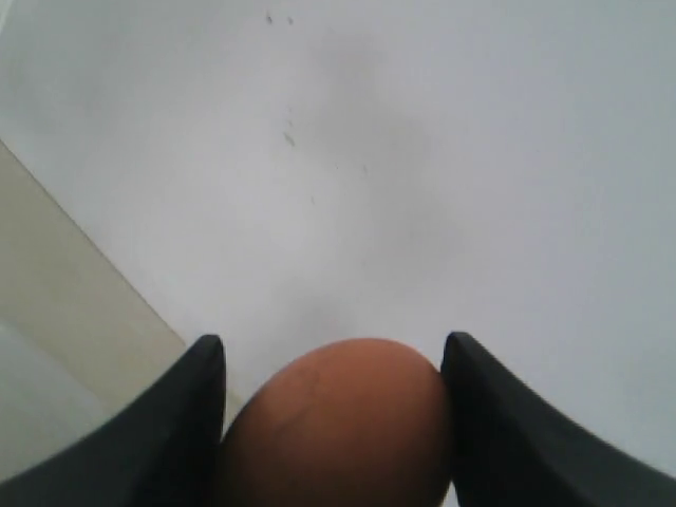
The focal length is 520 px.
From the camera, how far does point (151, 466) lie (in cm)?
7.2

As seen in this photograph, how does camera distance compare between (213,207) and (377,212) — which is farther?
(213,207)

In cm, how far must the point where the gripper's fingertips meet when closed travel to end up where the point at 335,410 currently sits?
3.1

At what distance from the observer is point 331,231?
534 mm

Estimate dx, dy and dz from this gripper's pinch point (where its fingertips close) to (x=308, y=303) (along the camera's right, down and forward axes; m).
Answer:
(-0.029, 0.046, 0.444)

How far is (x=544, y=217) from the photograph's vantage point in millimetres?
442

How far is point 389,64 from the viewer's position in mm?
476

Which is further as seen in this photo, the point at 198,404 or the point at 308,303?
the point at 308,303

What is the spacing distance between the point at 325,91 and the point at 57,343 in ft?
1.278

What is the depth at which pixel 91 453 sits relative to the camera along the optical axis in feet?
0.239

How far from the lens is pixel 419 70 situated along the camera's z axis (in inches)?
18.27

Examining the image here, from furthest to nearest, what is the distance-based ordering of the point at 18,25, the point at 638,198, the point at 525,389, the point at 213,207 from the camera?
the point at 18,25
the point at 213,207
the point at 638,198
the point at 525,389

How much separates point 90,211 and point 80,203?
0.82 inches

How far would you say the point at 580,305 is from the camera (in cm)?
44.4

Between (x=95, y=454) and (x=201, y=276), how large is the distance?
1.879ft

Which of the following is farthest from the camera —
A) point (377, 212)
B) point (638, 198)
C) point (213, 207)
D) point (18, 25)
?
point (18, 25)

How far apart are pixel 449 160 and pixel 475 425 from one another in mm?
394

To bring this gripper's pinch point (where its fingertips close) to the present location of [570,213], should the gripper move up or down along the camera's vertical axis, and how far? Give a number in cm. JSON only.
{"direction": "up", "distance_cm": 4.7}

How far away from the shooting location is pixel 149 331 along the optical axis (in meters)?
0.649

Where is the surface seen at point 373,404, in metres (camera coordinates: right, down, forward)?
(0.006, 0.030, 0.091)

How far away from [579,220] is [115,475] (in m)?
0.430

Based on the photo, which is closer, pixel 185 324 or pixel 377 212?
pixel 377 212

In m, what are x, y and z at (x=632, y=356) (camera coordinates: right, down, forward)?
(0.243, 0.102, 0.432)

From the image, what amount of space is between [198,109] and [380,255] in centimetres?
26.5

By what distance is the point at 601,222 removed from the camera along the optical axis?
0.422 m

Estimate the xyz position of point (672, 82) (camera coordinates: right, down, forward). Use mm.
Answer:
(243, -108, 379)

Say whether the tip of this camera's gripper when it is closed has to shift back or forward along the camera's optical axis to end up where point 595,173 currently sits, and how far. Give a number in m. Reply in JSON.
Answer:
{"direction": "forward", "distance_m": 0.296}
